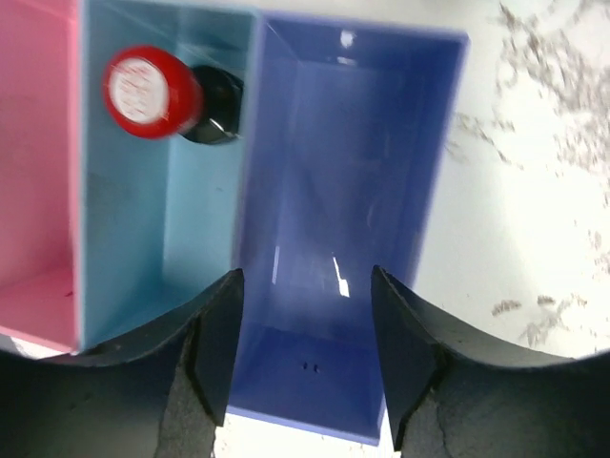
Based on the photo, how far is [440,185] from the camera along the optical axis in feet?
0.670

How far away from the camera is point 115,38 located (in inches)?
6.57

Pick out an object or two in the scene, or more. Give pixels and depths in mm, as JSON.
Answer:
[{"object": "purple-blue bin", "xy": [353, 143], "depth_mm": 208}, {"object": "light blue bin", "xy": [192, 239], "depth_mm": 240}]

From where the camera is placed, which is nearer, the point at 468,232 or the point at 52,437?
the point at 52,437

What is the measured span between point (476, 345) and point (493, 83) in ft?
0.529

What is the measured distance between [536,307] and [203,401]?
19.2cm

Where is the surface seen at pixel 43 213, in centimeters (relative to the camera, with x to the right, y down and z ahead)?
(-17.4, -1.1, 24.1)

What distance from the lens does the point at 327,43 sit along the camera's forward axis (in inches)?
6.56

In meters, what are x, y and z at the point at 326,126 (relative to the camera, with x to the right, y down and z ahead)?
(0.009, -0.058, 0.208)

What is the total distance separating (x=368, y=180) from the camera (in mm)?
211

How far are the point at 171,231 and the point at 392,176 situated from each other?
14.3 cm

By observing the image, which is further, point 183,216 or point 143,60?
point 183,216

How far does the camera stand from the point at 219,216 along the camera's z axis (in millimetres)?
233

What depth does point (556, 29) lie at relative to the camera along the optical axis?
0.178m

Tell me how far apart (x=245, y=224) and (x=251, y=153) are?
3.1cm

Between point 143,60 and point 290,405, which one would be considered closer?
point 143,60

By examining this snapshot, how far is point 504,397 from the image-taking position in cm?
5.0

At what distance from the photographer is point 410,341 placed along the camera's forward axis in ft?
0.303
